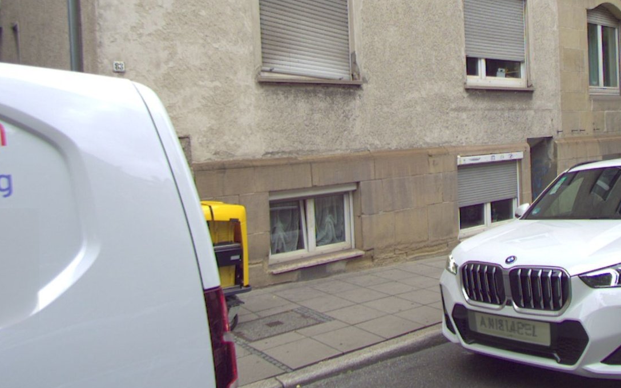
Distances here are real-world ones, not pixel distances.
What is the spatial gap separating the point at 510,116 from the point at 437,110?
1874mm

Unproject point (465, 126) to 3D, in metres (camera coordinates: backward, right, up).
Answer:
(-9.09, 2.59, 1.05)

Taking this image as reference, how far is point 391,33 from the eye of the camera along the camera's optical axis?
26.6ft

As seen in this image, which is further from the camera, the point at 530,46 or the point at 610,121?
the point at 610,121

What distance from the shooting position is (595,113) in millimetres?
11440

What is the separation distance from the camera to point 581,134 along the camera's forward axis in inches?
436

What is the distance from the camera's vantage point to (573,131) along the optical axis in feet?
36.1

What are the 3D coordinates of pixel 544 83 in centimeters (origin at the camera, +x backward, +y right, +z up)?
(-1030, 448, 201)

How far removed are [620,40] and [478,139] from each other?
6.06 meters

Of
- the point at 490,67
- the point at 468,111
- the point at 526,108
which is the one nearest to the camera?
the point at 468,111

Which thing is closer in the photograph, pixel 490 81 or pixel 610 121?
pixel 490 81

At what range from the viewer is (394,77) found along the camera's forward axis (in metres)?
8.16

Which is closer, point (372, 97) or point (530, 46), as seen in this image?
point (372, 97)

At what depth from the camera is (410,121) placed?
834 centimetres

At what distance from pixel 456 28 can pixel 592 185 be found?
4.10m

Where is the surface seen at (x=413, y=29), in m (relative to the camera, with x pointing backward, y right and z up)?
(-8.33, 1.60, 2.39)

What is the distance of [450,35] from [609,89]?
5.75m

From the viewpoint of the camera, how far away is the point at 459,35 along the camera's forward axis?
8914 mm

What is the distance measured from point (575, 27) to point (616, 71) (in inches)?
105

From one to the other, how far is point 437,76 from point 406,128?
3.40ft

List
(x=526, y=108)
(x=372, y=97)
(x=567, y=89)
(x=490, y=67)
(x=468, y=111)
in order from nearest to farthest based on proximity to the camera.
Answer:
1. (x=372, y=97)
2. (x=468, y=111)
3. (x=526, y=108)
4. (x=567, y=89)
5. (x=490, y=67)

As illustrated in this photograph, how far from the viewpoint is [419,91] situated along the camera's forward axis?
8.44 m

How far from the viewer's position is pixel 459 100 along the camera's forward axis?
894 cm
